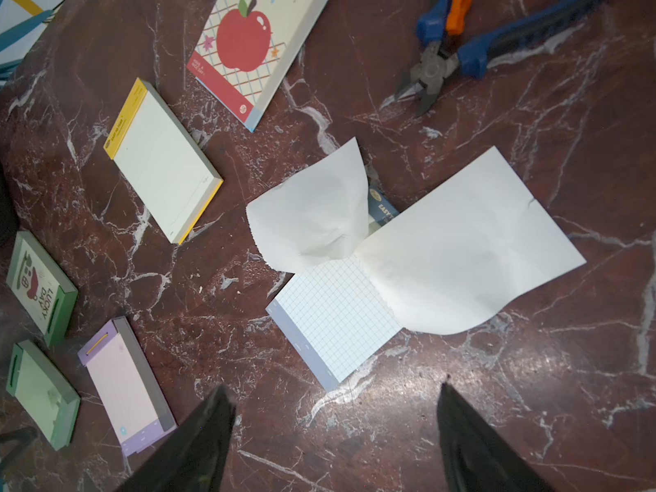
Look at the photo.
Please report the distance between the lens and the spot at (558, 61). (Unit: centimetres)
17.6 centimetres from the camera.
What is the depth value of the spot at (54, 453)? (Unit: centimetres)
Somewhere near 46.1 centimetres.
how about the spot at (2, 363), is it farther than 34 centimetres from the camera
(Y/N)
Y
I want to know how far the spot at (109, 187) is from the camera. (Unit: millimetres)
Depth: 356 millimetres.
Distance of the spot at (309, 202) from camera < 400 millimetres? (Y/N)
Y
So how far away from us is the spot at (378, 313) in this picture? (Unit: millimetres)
It's 224 millimetres away.
